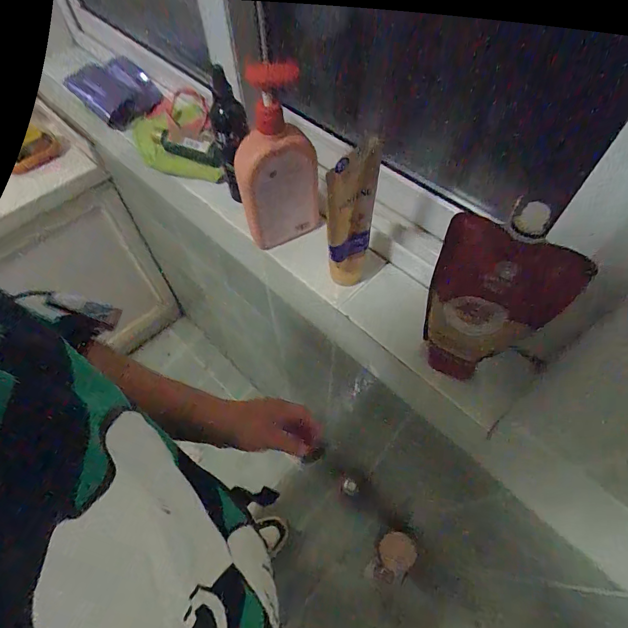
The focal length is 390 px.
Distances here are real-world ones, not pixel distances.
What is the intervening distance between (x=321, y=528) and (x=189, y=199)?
101.3cm

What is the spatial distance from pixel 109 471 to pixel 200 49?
572mm

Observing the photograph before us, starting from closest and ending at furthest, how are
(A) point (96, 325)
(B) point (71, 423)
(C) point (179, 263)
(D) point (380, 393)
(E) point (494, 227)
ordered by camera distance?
(B) point (71, 423), (E) point (494, 227), (A) point (96, 325), (D) point (380, 393), (C) point (179, 263)

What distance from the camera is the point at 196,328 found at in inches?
58.70

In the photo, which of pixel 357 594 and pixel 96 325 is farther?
pixel 357 594

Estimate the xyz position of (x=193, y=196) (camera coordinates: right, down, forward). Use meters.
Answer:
(-0.197, -0.192, 0.632)

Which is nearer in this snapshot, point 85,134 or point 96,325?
point 96,325

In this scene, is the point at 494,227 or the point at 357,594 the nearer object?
the point at 494,227

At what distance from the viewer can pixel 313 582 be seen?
112.6cm

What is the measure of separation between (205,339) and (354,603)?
3.187 feet

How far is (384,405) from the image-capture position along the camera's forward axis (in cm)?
84.5

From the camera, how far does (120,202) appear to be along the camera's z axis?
98.7 centimetres

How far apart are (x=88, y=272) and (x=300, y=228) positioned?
33.54 inches

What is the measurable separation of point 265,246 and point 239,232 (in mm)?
52

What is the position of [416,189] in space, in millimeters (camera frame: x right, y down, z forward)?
(133, -161, 502)

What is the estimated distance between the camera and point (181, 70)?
61.1 centimetres

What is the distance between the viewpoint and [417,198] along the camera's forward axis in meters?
0.503

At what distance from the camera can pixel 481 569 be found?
3.436 ft

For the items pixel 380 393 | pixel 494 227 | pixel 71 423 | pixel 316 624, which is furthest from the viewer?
pixel 316 624

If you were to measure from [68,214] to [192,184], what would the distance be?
60.3 cm

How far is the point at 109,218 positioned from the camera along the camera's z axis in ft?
3.331

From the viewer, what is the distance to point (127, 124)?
2.200ft

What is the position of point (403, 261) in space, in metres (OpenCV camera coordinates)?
(0.124, -0.072, 0.534)
